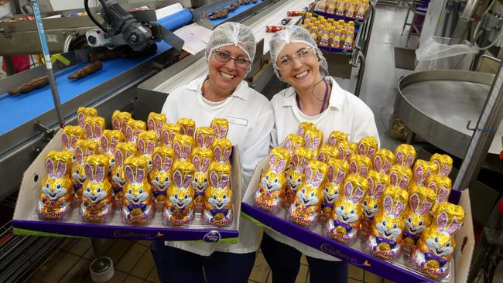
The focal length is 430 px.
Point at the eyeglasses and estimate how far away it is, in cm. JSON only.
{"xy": [227, 58], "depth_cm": 144.0}
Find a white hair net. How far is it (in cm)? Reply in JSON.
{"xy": [295, 39], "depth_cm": 146.0}
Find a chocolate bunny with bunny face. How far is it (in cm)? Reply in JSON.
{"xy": [438, 241], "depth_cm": 106.0}
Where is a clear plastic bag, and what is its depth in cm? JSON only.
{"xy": [444, 55], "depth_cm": 269.8}
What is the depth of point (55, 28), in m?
2.064
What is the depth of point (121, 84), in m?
1.834
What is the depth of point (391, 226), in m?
1.095
